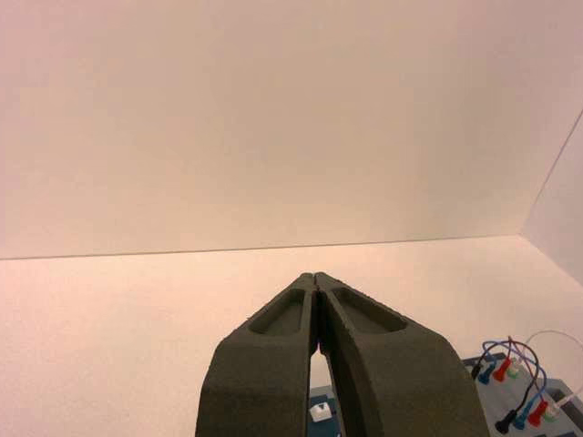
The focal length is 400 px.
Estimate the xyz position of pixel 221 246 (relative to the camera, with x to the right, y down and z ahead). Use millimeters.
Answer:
(-131, 53, 744)

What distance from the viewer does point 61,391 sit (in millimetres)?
471

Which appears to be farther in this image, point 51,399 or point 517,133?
point 517,133

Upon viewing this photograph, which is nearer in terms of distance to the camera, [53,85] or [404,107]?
[53,85]

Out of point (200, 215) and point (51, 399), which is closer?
point (51, 399)

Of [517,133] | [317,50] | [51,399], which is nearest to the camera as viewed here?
[51,399]

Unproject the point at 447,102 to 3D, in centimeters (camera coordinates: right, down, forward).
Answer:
(27.7, -20.7, 70.2)

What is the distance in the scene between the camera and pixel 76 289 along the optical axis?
61.3cm

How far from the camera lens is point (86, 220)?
64.4cm

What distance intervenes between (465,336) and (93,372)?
0.562 metres

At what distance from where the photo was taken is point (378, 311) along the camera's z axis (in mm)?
99

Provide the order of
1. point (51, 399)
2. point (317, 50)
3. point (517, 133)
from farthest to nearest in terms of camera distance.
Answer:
point (517, 133) > point (317, 50) > point (51, 399)

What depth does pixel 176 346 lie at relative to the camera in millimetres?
551

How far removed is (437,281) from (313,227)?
0.261 metres

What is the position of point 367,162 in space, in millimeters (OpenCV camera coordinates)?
(139, -103, 728)

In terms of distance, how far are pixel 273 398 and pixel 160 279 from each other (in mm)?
630

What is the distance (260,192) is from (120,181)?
0.231 meters

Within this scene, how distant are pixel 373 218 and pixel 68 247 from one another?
566mm

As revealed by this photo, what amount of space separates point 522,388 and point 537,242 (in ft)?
1.818

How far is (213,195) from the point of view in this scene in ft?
2.230

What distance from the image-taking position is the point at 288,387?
0.231 feet

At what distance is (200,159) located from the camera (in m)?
0.639

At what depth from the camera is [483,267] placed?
2.715ft
